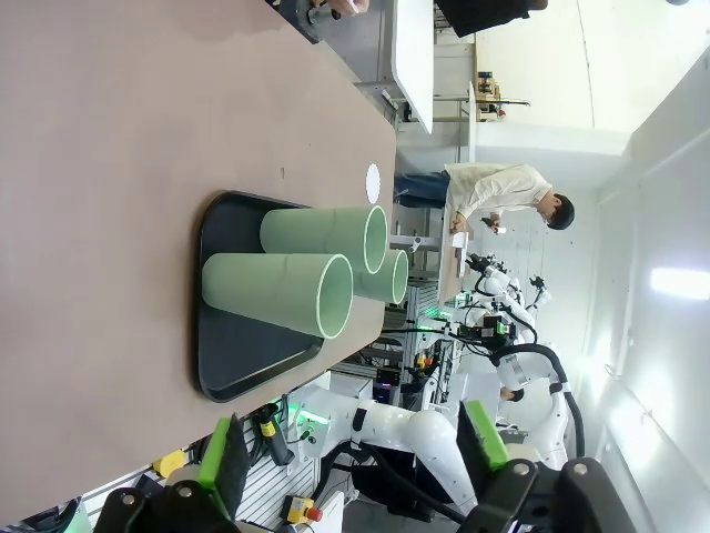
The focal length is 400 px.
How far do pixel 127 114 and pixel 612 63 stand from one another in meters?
4.73

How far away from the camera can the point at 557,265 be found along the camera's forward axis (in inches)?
182.28

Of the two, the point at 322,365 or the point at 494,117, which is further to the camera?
the point at 494,117

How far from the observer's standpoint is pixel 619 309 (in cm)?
353.7

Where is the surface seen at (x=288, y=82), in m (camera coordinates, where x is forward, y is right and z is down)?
(0.562, -0.098, -0.285)

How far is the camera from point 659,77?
9.863ft

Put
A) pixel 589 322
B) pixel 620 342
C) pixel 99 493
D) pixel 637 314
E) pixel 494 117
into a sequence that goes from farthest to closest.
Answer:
pixel 589 322 → pixel 494 117 → pixel 620 342 → pixel 637 314 → pixel 99 493

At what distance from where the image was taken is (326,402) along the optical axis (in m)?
1.00

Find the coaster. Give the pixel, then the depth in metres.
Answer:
(375, 181), 0.958 metres

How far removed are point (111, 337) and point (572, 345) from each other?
17.090ft

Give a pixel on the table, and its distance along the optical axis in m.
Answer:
(165, 134), 0.365 m

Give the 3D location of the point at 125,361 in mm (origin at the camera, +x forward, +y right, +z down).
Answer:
(344, -222, 89)

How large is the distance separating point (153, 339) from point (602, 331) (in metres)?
4.80

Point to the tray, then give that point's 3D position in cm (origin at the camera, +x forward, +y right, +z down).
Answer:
[240,355], at (52.4, -15.4, 11.6)

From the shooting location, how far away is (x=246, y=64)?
18.30 inches

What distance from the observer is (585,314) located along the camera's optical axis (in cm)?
444.8

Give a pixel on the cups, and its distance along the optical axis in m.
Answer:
[290,291], 0.378 m

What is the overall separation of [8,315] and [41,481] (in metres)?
0.15

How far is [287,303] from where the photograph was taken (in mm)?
379

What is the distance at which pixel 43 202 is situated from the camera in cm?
25.0
